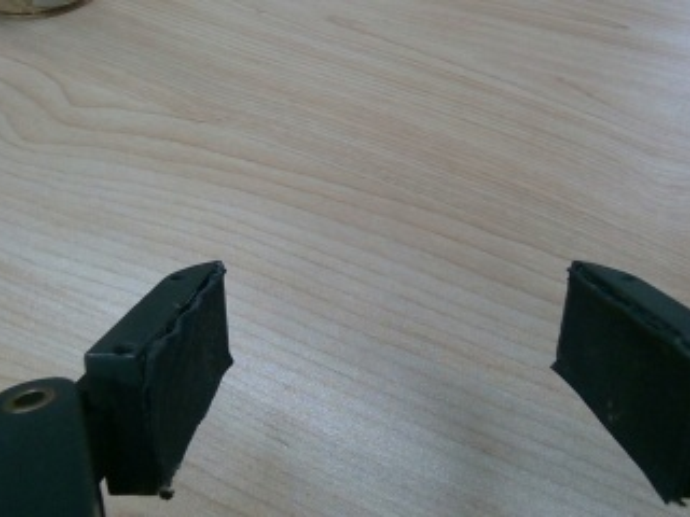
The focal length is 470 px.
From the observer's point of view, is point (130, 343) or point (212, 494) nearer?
point (130, 343)

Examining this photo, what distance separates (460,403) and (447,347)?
17 millimetres

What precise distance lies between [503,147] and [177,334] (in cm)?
15.7

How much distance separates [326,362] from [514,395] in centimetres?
5.6

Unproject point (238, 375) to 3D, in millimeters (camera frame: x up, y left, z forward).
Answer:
(-35, 32, 139)

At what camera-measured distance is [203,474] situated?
0.12 metres

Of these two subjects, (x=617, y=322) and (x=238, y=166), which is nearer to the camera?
(x=617, y=322)

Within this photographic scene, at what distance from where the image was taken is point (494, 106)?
0.663ft

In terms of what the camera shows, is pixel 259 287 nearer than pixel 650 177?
Yes

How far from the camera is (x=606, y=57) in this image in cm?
22.1

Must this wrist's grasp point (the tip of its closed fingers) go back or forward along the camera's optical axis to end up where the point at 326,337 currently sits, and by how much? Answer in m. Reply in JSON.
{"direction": "forward", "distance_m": 0.034}

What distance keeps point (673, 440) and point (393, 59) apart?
7.72 inches

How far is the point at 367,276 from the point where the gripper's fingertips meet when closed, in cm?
4.5

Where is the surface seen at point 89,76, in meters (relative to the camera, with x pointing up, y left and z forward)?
(0.083, 0.116, 0.213)

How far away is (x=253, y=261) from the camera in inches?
6.32

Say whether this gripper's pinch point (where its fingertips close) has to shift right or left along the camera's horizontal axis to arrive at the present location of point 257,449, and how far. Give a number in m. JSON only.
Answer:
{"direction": "left", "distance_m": 0.035}

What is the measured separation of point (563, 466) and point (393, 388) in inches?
1.97

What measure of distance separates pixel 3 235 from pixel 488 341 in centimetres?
17.0

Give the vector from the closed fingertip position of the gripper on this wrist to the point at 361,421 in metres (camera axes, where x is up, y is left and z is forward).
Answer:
(-0.040, 0.006, 0.020)

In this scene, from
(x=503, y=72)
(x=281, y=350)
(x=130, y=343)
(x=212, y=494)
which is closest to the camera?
(x=130, y=343)

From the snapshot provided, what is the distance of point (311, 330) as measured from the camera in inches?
5.79

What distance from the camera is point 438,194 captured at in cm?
17.6

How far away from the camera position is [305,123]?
0.644 ft

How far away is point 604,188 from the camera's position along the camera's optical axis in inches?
6.98

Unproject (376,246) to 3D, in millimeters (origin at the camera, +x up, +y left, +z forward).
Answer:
(4, -11, 164)

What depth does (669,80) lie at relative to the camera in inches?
8.34

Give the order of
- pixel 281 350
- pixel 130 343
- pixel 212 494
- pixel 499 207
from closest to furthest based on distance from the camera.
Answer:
pixel 130 343 → pixel 212 494 → pixel 281 350 → pixel 499 207
